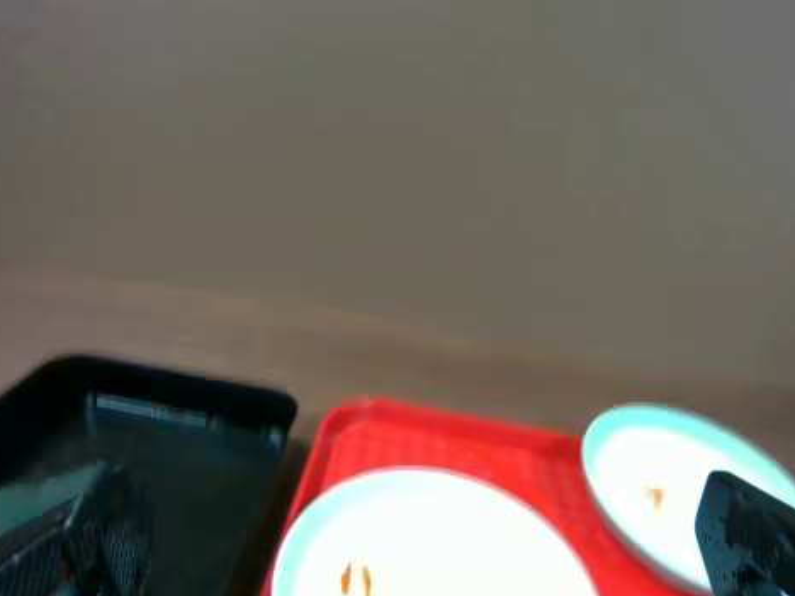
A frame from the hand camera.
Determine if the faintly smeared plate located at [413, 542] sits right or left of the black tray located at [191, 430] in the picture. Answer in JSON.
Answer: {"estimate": "right"}
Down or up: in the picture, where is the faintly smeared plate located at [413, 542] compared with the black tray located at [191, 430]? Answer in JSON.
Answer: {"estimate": "down"}
